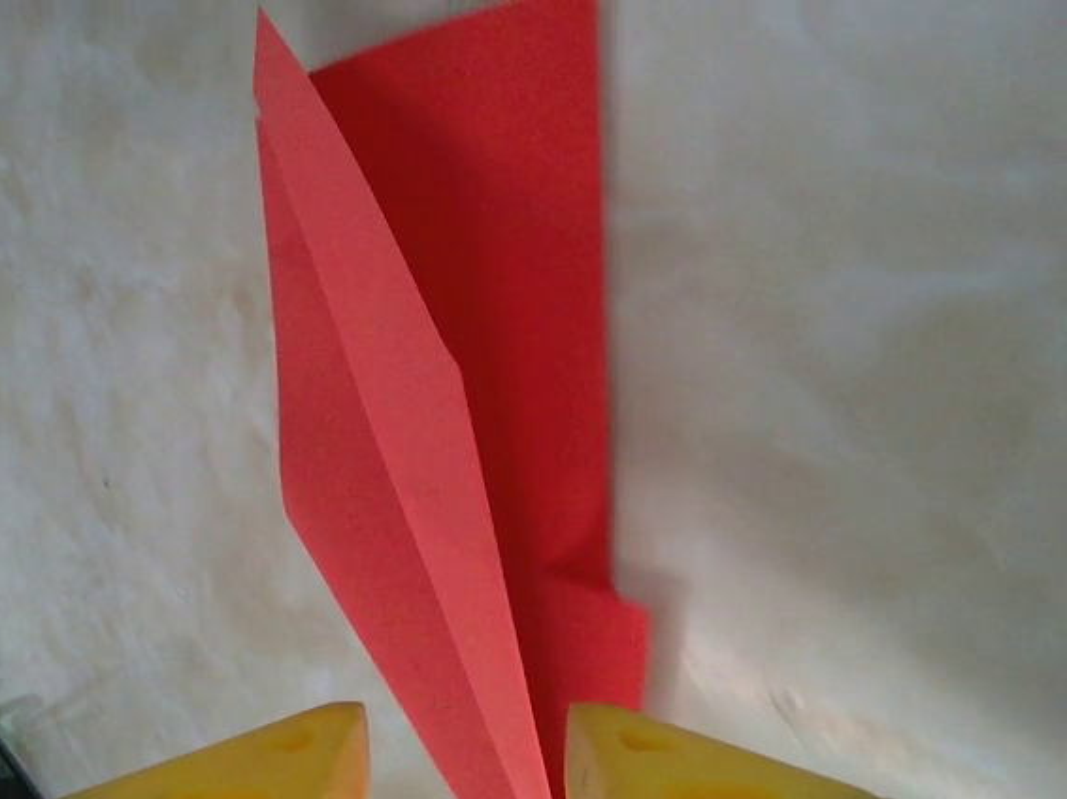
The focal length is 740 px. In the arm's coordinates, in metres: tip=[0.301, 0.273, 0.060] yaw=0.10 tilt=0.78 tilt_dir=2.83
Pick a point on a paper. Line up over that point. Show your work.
Paper: at (432, 164)
Where the gripper would land: (653, 628)
Offset right in the image ~ -0.048 m
Offset up in the image ~ 0.083 m
Image right, in the arm's axes = (cos(yaw), sin(yaw)) = (cos(0.10), sin(0.10)) = (0.995, 0.100)
Image up, in the arm's axes = (-sin(yaw), cos(yaw)) = (-0.100, 0.995)
Move = offset right * image right + offset up * image up = -0.048 * (0.995, 0.100) + 0.083 * (-0.100, 0.995) = (-0.056, 0.078) m
New position = tip + move = (0.301, 0.273) + (-0.056, 0.078) = (0.245, 0.351) m
Length of the move = sqrt((-0.056)**2 + 0.078**2) = 0.096 m
Lined up before moving (within 0.02 m)? 0.096 >= 0.02, so no
